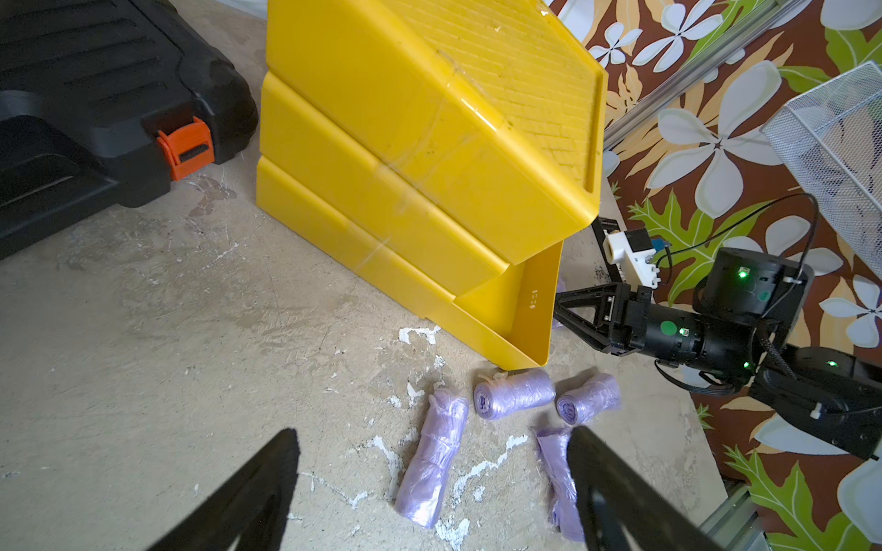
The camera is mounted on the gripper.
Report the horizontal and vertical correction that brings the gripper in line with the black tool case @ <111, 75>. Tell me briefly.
22.4 centimetres to the left and 10.5 centimetres up, roughly.
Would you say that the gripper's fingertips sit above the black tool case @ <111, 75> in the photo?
No.
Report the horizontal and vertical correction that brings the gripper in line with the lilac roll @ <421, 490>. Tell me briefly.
1.5 centimetres to the left and 18.8 centimetres down, roughly.
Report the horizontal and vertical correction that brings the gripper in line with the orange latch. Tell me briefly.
19.8 centimetres to the left and 5.9 centimetres up, roughly.
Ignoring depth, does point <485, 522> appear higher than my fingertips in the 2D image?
No.
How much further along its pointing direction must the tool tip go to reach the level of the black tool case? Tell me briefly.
The black tool case: 18.4 centimetres.
